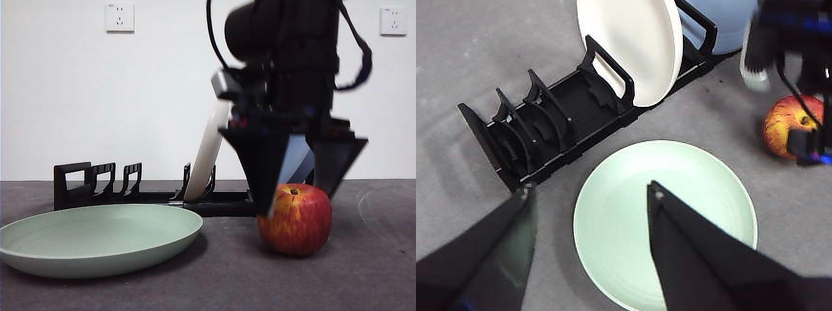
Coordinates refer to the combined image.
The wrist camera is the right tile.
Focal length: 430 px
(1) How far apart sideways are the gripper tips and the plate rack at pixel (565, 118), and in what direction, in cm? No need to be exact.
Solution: Left by 3 cm.
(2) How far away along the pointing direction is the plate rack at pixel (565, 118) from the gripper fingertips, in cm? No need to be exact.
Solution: 38 cm.
